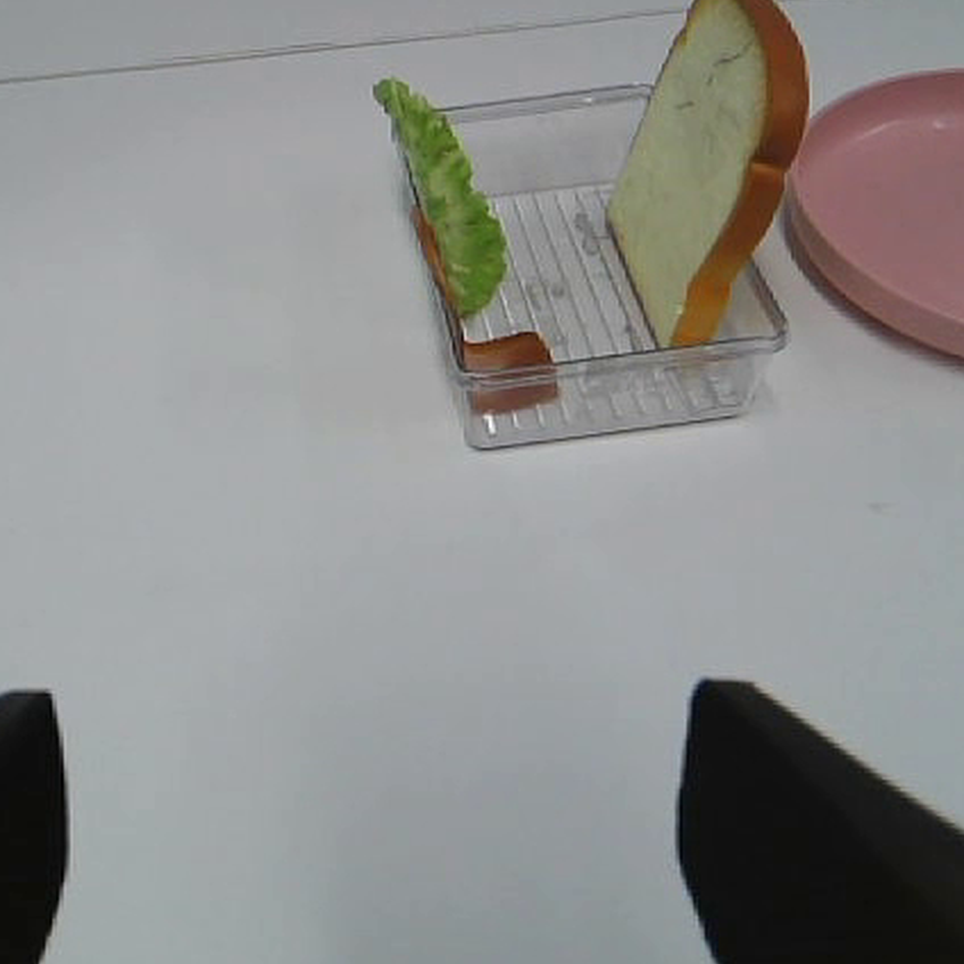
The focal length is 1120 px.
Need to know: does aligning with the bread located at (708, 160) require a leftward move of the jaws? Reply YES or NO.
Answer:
NO
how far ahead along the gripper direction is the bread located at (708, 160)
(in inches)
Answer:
about 14.6 in
